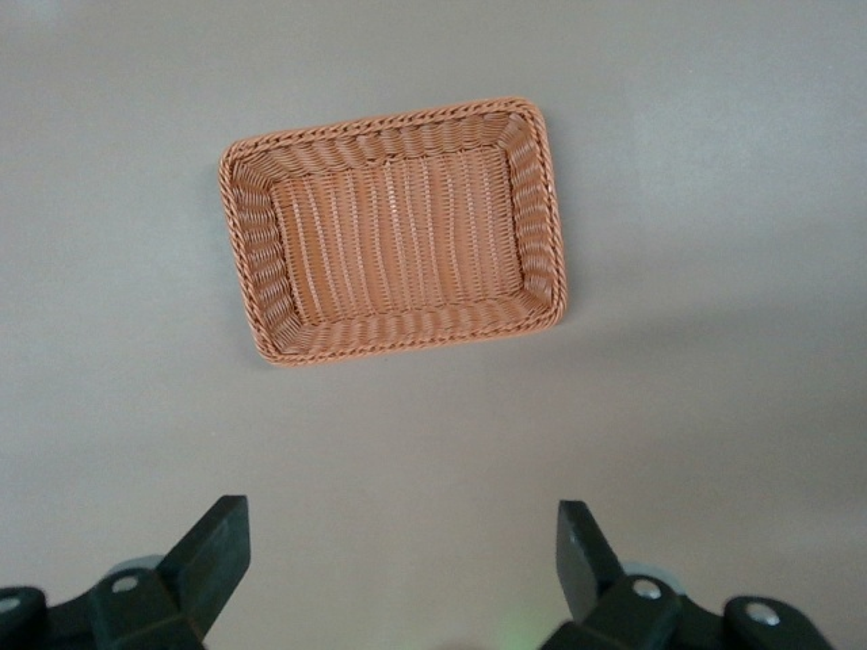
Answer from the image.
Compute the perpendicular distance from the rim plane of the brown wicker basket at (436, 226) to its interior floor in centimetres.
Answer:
5.8 cm
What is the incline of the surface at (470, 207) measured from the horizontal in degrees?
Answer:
1°
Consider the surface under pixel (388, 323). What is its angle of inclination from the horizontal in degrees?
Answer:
63°
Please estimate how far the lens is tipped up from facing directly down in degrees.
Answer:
9°
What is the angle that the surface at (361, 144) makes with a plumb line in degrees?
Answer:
23°
